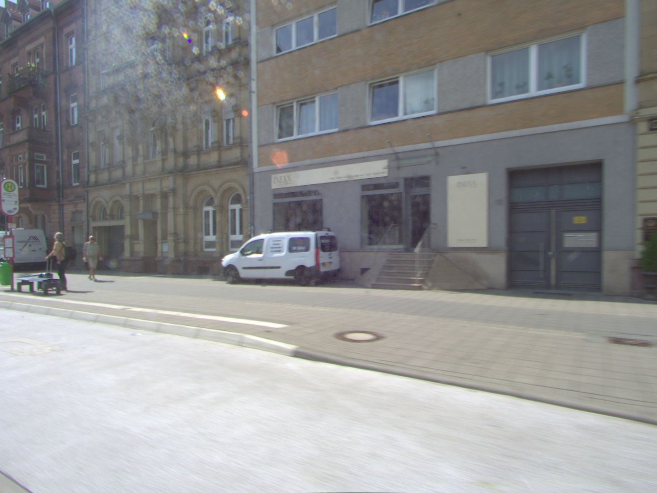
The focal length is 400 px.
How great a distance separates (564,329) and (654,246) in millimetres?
5140

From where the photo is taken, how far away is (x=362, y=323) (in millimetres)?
6943

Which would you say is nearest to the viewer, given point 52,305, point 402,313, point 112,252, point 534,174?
point 402,313

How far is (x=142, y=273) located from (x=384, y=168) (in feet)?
45.9

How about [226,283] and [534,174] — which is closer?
[534,174]

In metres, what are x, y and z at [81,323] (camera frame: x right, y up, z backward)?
(-4.64, -1.41, -7.91)

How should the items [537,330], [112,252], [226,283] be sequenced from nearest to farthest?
[537,330], [226,283], [112,252]

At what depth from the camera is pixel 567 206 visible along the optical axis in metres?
11.4

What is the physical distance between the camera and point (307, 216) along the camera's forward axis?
919 inches

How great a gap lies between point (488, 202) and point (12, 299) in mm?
13244

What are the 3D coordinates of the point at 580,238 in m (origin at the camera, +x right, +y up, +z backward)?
(7.32, 0.21, -11.25)

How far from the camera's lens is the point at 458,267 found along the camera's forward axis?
12542mm

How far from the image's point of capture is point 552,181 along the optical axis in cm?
1166

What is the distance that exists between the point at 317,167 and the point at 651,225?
10.8m

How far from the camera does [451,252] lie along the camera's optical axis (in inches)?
504

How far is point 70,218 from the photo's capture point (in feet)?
88.2

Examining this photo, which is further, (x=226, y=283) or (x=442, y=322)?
(x=226, y=283)

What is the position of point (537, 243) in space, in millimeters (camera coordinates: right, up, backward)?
(6367, 78, -11906)

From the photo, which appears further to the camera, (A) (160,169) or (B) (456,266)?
(A) (160,169)

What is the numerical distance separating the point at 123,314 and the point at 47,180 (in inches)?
975

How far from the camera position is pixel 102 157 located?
25.2 meters

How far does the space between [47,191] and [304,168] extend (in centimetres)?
2051

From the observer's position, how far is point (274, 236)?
14226 mm
